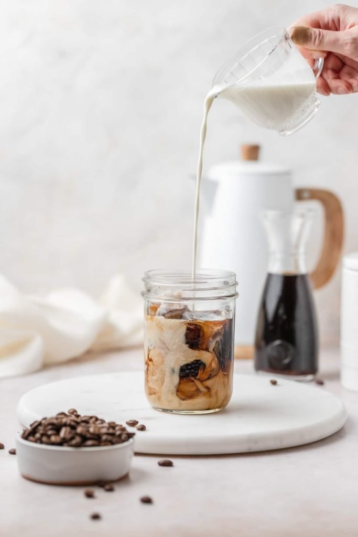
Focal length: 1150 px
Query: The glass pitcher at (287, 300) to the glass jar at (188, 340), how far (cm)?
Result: about 24.6 centimetres
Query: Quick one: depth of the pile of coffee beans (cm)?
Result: about 83.3 centimetres
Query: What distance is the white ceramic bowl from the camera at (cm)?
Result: about 81.7 centimetres
